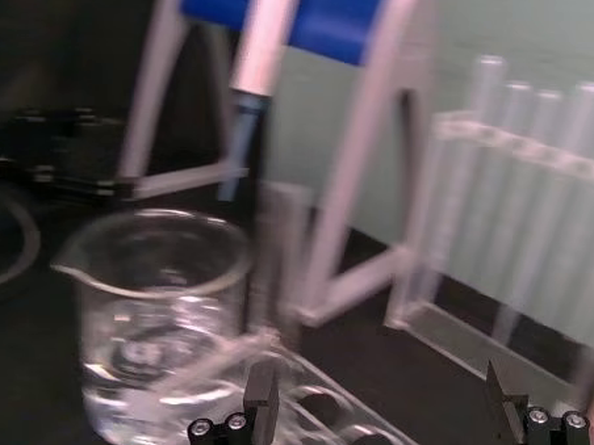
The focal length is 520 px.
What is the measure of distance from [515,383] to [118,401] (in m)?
0.228

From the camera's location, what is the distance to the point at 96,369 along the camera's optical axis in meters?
0.294

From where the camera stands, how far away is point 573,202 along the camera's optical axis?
27.50 inches

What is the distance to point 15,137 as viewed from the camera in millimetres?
413

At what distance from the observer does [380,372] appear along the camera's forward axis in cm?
39.5

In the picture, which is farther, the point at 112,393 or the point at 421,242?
the point at 421,242

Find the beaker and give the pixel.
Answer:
(158, 314)

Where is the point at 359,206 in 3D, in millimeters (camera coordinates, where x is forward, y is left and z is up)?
(985, -121, 30)

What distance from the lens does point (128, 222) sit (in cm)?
32.1

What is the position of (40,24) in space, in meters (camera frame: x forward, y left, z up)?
(0.793, 0.380, 0.295)

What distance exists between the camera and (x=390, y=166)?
2.953ft

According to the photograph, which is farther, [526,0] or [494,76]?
[526,0]

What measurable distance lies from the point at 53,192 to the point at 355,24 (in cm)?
26.4

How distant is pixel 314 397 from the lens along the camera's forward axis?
36.7cm

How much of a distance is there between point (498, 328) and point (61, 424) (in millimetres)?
349

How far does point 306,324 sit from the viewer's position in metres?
0.436

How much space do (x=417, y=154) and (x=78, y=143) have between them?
29.6cm

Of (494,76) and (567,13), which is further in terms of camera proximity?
(567,13)
